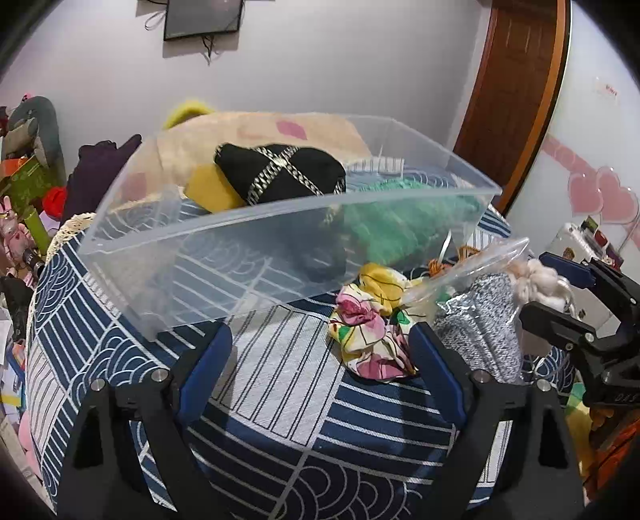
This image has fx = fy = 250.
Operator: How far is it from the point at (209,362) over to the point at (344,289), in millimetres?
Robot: 79 millimetres
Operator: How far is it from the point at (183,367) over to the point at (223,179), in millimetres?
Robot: 135 millimetres
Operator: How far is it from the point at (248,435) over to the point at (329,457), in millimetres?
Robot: 40 millimetres
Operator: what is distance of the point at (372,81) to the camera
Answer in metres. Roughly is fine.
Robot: 1.31 metres
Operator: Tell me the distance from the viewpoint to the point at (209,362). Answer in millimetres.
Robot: 81 millimetres
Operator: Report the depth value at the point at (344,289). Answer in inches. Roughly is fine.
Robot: 5 inches
